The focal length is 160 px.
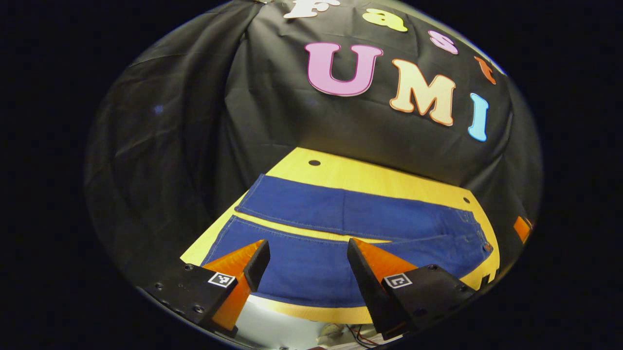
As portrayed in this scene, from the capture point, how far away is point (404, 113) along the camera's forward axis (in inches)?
19.62

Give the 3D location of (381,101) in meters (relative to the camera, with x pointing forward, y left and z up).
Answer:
(0.502, -0.279, 0.345)

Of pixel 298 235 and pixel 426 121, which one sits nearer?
pixel 298 235

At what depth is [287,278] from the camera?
0.227 m

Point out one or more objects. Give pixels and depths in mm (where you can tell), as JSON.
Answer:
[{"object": "cuffs", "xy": [233, 223], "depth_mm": 328}, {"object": "waist", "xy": [479, 236]}, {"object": "desk", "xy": [370, 177], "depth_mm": 584}, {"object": "jeans", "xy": [350, 228], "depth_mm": 358}]

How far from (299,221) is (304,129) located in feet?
1.565

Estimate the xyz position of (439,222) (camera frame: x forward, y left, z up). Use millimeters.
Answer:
(348, -405, -160)

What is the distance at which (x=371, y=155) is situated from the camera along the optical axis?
0.654 metres

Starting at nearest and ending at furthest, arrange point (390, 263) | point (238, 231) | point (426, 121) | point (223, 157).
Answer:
point (390, 263) → point (238, 231) → point (426, 121) → point (223, 157)

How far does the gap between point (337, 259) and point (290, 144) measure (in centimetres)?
60.7

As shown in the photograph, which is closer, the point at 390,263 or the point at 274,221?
the point at 390,263

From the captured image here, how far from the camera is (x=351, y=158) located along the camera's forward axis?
70.9 centimetres

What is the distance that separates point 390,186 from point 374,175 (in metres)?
0.091

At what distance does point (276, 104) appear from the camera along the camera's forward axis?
62.5 centimetres

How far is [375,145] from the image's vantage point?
621 millimetres

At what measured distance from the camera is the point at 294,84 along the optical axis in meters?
0.549

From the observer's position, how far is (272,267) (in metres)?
0.245

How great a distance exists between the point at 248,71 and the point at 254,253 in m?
0.839
